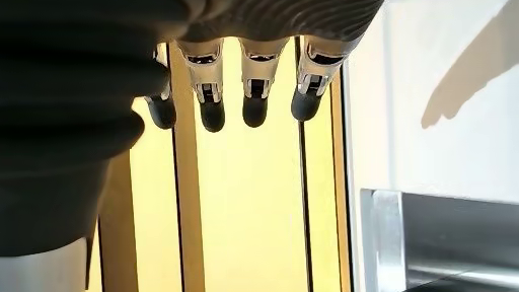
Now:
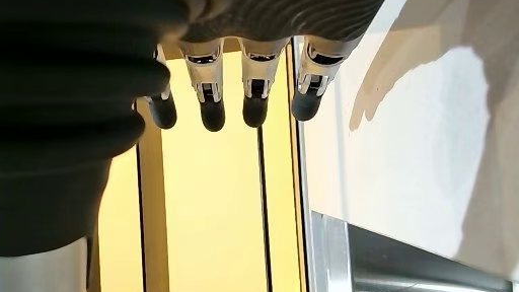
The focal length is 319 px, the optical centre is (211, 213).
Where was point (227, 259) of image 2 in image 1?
[264, 240]
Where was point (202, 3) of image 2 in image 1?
on the gripper
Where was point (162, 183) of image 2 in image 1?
[198, 162]
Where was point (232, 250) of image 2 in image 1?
[269, 231]
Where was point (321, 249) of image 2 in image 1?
[371, 231]
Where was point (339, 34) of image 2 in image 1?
on the gripper
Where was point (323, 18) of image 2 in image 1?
on the gripper
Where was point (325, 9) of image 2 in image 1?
on the gripper
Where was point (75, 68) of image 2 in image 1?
on the gripper
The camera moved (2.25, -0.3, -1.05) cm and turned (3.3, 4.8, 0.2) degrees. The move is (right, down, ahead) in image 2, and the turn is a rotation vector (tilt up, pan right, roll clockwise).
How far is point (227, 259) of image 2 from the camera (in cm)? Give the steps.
Same point in image 1: (264, 240)
Lens distortion: small
Corrected for the turn = (264, 240) rotated by (-3.3, -4.8, -0.2) degrees = (237, 258)
Parallax in x = 237 − 227 = 10 px
Pixels from centre = 237 − 211 = 26 px
Depth = (focal length × move right − pixels from centre × move ahead) / parallax = (319 × 2.25 − 26 × (-1.05)) / 10 = (717.75 − (-27.3)) / 10 = 745.05 / 10 = 74.5 cm
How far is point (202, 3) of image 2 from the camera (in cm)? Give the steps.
Same point in image 1: it moves with the camera, so can't triangulate
Depth by eye ≈ 6.3 cm
